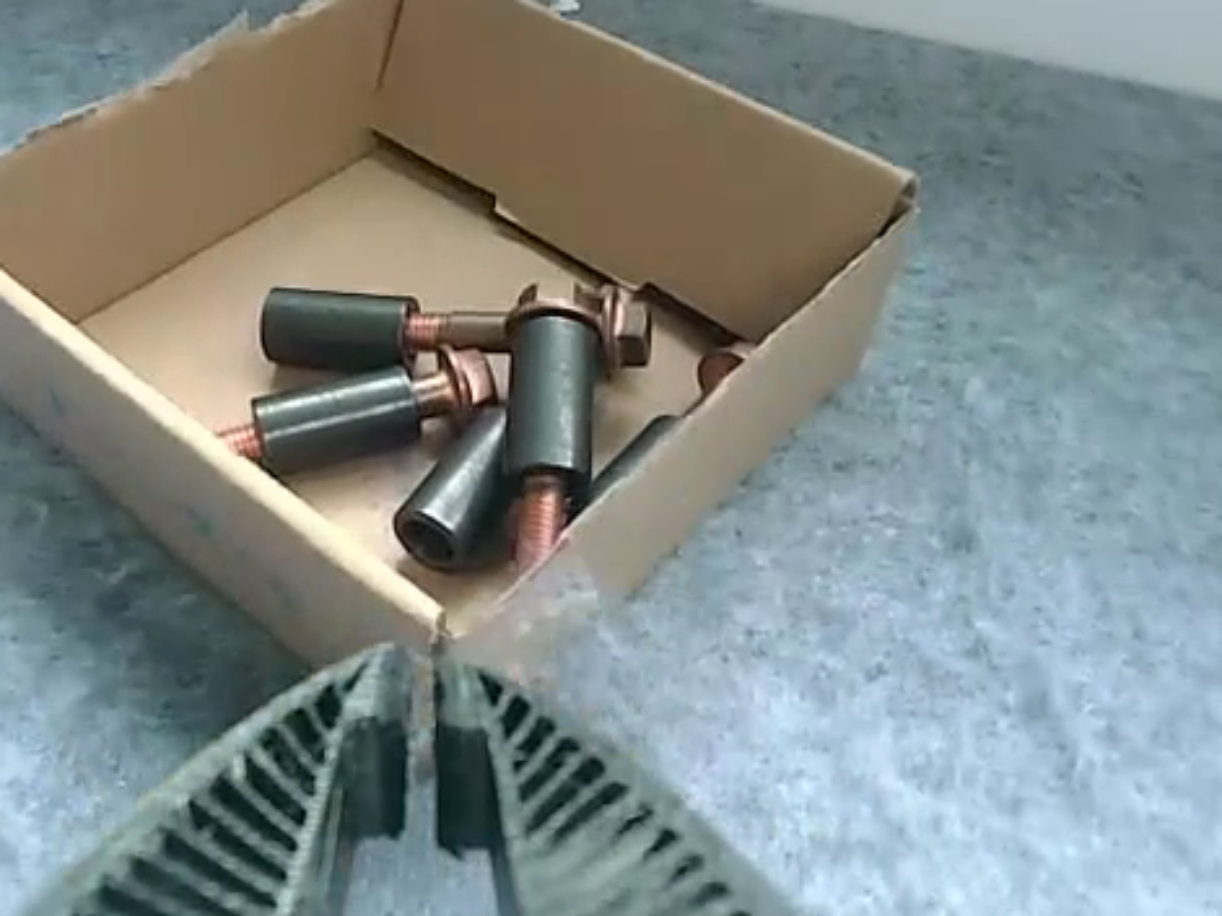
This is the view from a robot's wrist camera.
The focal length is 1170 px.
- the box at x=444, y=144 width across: 154 mm.
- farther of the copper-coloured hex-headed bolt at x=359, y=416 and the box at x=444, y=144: The box.
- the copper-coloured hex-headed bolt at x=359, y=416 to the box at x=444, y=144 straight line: 106 mm.
